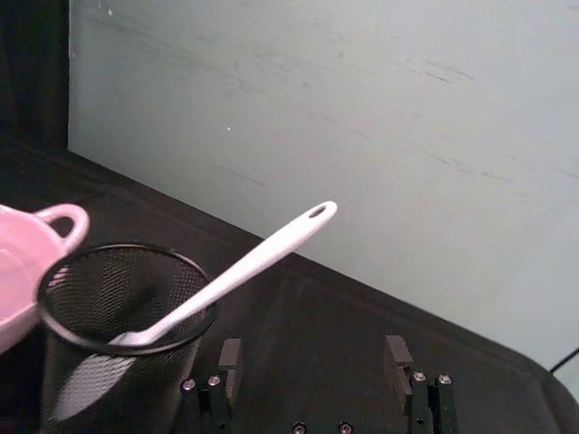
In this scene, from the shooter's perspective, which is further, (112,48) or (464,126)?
(112,48)

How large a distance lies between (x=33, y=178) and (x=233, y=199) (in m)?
0.44

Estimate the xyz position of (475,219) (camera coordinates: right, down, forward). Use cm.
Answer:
(36.5, 0.3, 69.3)

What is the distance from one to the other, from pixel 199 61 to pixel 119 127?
0.886ft

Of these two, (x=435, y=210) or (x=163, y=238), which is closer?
(x=163, y=238)

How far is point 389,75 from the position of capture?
2.122 feet

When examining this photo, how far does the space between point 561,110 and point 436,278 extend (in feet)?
1.24

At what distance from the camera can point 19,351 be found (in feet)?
0.88

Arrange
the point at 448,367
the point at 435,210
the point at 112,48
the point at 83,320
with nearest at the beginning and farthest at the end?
1. the point at 83,320
2. the point at 448,367
3. the point at 435,210
4. the point at 112,48

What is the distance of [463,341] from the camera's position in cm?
40.8

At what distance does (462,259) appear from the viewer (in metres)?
0.73

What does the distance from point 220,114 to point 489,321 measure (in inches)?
28.76

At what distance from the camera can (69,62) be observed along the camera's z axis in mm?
808

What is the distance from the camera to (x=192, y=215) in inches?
18.18

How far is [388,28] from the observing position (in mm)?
621

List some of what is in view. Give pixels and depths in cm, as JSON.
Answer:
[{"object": "cup", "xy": [87, 385], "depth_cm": 16.5}, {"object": "spoon", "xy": [257, 259], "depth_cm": 19.5}]

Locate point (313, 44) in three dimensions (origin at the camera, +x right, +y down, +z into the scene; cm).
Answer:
(4.6, -32.5, 66.5)

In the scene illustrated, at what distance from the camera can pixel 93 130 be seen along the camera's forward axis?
876mm
